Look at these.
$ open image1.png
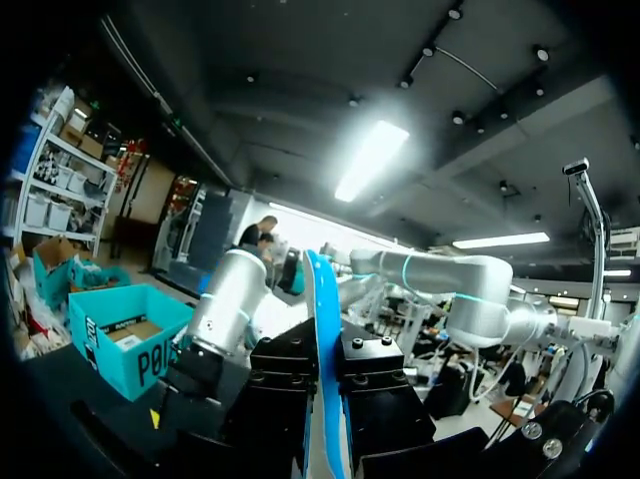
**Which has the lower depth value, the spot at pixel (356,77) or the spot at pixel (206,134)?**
the spot at pixel (356,77)

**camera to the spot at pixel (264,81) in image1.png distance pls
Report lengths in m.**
1.86 m

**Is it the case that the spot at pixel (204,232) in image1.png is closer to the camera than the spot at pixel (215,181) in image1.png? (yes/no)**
yes

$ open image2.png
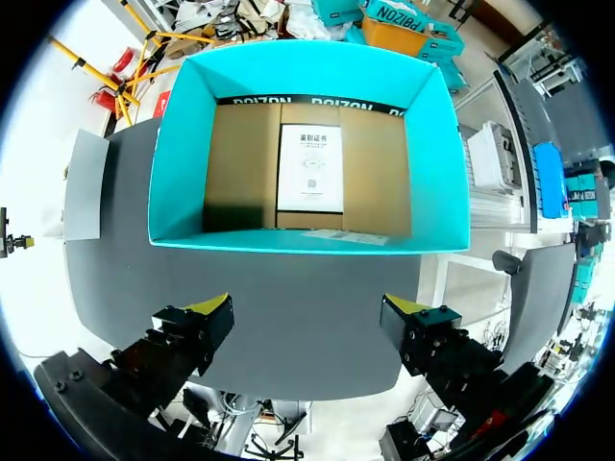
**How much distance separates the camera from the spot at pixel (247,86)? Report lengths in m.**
0.29 m

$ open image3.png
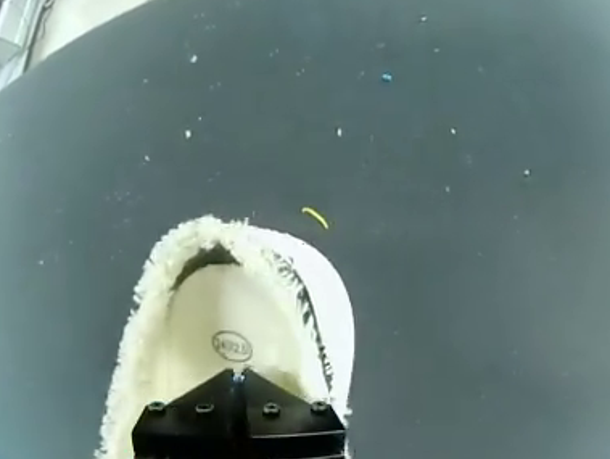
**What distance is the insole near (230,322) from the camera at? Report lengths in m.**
0.11 m

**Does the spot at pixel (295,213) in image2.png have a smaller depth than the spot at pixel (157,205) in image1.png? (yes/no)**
yes

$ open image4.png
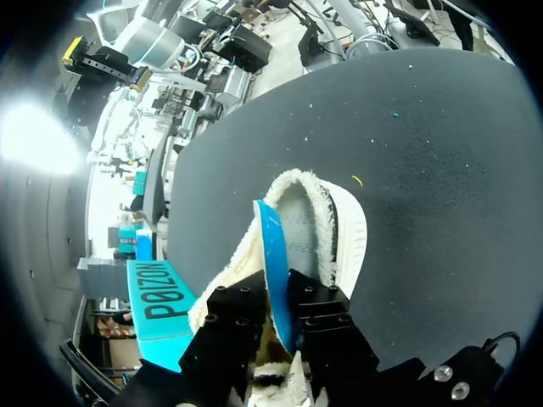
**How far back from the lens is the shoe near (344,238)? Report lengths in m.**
0.10 m

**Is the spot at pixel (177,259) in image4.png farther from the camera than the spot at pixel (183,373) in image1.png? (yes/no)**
yes

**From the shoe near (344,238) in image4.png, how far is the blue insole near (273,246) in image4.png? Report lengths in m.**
0.04 m

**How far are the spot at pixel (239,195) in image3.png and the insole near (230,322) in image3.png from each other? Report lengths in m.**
0.06 m

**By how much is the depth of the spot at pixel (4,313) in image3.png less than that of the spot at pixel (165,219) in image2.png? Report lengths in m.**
0.05 m

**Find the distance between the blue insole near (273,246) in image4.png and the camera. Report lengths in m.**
0.10 m

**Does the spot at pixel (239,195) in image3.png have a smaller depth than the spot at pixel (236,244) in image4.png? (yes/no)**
yes

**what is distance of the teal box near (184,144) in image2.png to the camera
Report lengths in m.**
0.25 m

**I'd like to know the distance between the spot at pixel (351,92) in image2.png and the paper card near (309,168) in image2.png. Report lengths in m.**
0.16 m

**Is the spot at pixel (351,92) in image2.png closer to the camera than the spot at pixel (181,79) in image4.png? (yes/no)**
yes

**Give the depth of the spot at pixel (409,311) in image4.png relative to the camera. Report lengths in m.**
0.09 m

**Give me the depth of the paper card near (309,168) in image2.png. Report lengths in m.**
0.35 m

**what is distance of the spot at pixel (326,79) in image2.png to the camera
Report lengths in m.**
0.27 m

